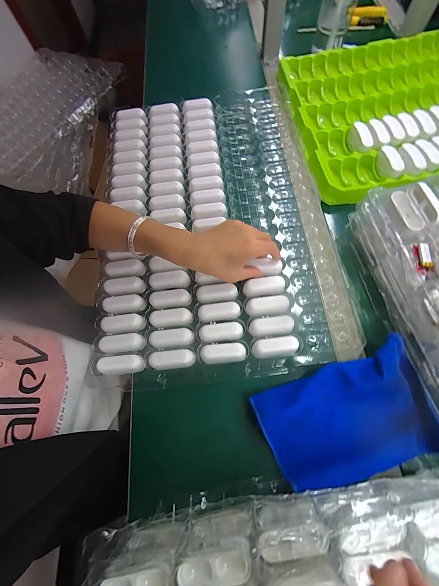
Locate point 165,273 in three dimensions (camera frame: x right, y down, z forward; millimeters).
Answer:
(-87, -32, 385)

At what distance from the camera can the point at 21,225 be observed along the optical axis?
0.319m

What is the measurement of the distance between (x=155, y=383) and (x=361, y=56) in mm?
828

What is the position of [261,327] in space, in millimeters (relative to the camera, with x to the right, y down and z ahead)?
(60, 50, 347)

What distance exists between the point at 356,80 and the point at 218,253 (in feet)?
1.942

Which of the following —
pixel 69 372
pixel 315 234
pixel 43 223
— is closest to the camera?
pixel 69 372

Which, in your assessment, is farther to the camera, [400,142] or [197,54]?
[197,54]

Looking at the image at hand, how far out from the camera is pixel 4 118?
2.650ft

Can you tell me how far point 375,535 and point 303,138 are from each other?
59.2cm

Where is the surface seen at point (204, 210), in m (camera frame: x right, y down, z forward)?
(-0.027, -0.146, 0.424)

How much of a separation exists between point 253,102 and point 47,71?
887mm

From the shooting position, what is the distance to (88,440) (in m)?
0.266

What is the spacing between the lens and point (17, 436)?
0.690ft

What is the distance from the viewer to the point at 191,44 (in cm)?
90.4

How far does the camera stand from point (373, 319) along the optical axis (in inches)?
16.29

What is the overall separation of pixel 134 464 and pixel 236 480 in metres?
0.138

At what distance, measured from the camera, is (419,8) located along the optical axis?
1.826ft

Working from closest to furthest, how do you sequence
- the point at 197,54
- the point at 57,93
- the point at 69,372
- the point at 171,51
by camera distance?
the point at 69,372, the point at 57,93, the point at 197,54, the point at 171,51

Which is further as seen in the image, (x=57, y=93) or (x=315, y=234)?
(x=57, y=93)

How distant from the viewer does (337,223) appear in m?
0.468

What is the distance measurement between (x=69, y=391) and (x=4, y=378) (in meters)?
0.081

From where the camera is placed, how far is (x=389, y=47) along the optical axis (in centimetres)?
55.4

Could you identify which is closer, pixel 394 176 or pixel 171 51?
pixel 394 176
